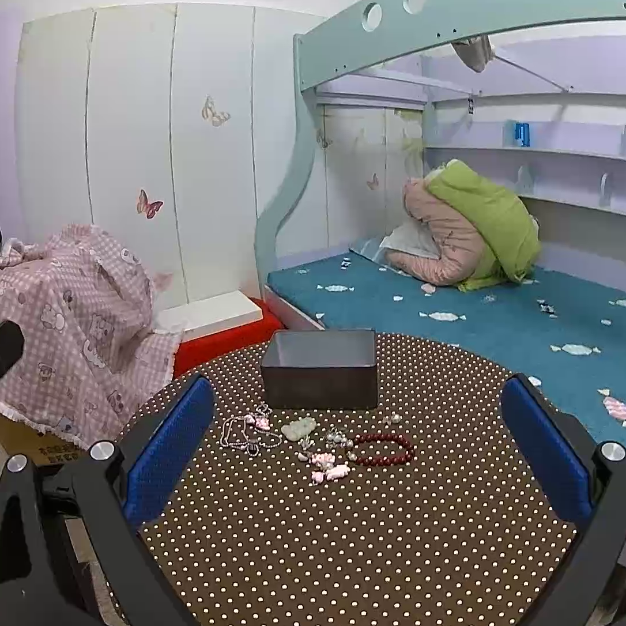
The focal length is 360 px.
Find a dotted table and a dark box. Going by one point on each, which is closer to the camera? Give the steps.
Dotted table: at (358, 546), depth ≈ 24.3 cm
Dark box: at (319, 369), depth ≈ 40.9 cm
Depths: 24.3 < 40.9
Closer: dotted table
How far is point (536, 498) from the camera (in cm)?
26.6
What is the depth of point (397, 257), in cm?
171.7
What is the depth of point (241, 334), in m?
1.405
